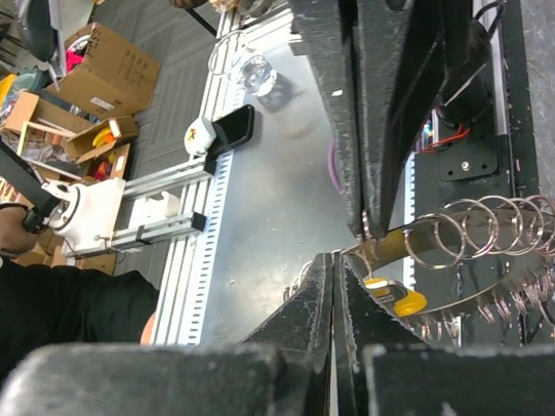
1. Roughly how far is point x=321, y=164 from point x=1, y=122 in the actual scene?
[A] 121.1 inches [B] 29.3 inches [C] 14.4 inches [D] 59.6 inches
A
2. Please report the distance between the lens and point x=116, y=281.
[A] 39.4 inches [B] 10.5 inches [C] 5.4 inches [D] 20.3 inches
A
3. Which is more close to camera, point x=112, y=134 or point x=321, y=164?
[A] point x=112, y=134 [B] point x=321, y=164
B
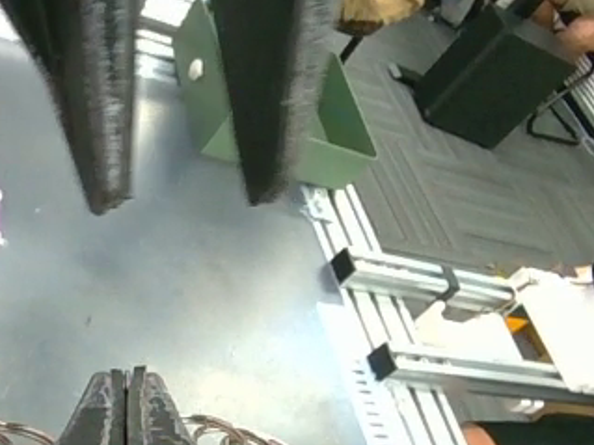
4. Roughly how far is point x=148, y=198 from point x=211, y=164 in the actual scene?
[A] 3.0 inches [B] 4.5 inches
B
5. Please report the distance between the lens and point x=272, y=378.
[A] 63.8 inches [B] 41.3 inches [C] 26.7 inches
C
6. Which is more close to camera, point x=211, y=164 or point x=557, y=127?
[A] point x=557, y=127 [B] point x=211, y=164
B
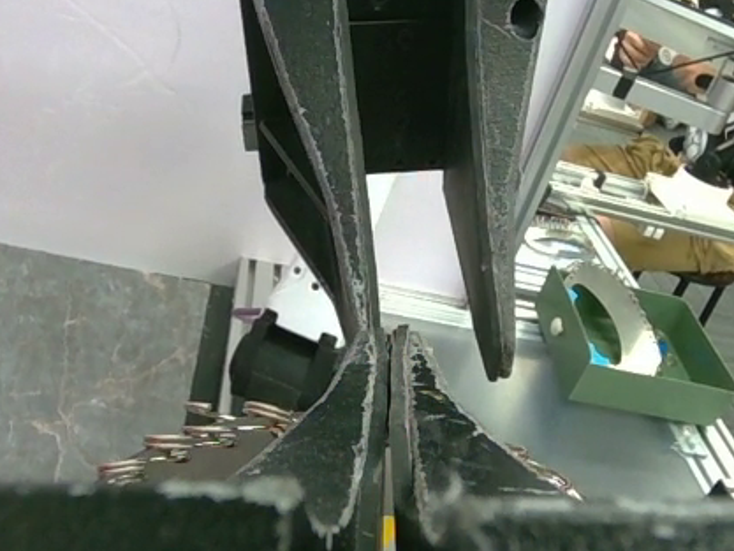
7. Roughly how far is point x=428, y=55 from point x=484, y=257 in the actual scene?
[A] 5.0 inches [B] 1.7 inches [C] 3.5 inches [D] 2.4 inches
D
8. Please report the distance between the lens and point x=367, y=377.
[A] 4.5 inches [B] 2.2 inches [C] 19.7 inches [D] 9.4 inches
A
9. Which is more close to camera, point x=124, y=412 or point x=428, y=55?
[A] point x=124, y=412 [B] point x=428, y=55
B
